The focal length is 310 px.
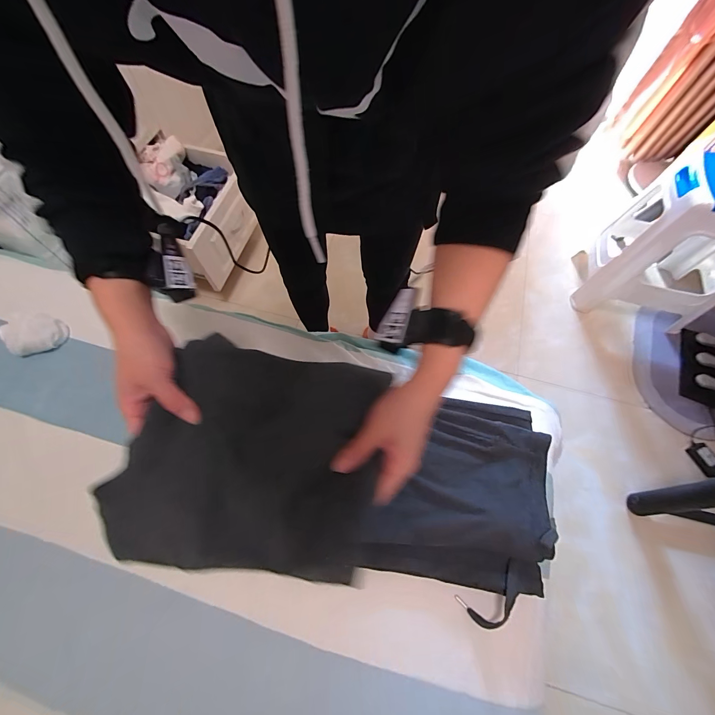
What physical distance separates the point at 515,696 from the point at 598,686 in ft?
2.089

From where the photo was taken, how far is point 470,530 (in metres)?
0.421

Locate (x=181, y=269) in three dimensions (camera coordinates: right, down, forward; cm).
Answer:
(-19.2, -9.6, 34.2)

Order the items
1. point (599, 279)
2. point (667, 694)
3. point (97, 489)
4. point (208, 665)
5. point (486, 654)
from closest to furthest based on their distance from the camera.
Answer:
point (97, 489) < point (486, 654) < point (208, 665) < point (667, 694) < point (599, 279)

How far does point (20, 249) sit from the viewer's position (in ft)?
2.172

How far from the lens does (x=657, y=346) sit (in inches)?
47.25

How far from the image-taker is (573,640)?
82.0 centimetres

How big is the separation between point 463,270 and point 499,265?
0.107ft

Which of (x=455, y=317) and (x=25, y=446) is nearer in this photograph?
(x=455, y=317)

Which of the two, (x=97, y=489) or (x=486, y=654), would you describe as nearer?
(x=97, y=489)

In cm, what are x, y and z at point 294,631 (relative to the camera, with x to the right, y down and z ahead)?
(-8.4, 36.3, 41.6)

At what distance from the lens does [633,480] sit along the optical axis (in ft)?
3.202

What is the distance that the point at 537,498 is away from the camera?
44.1 centimetres

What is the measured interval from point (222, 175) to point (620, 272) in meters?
1.389

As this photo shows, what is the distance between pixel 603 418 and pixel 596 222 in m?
1.197

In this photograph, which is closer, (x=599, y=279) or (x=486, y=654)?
(x=486, y=654)

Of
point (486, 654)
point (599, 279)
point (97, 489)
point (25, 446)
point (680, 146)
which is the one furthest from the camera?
point (680, 146)

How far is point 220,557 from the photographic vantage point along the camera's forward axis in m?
0.286

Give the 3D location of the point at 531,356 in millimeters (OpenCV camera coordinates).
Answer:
(647, -3, 1168)

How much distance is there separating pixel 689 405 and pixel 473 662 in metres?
1.226

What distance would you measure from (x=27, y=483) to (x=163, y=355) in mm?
394

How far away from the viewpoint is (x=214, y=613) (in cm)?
50.7

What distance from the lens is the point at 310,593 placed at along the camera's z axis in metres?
0.435
